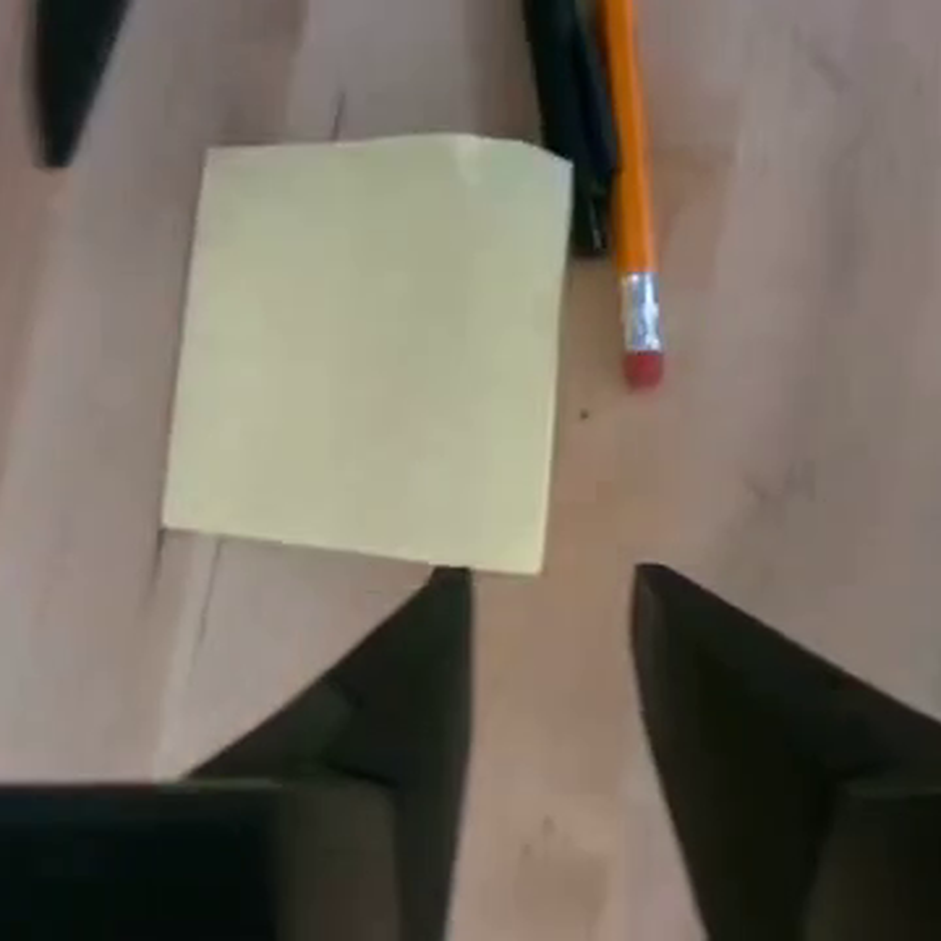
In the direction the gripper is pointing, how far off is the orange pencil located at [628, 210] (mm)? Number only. 64
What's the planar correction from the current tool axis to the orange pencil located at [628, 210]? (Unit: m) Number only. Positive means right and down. 0.015, -0.046
